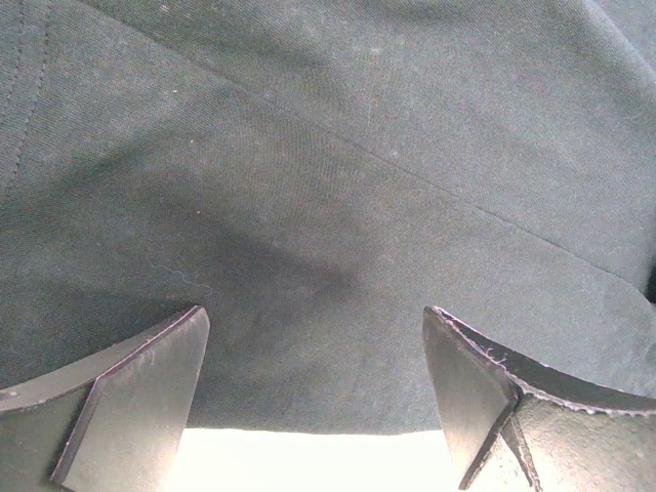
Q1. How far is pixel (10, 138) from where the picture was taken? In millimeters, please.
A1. About 112 millimeters.

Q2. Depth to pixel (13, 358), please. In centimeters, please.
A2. About 12.7 centimeters.

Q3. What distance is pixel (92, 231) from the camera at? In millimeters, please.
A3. About 127 millimeters.

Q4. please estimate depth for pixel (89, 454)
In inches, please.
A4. About 3.0 inches.

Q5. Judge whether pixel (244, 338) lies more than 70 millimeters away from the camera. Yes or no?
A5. Yes.

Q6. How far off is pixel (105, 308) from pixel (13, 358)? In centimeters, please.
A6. About 3.0 centimeters.

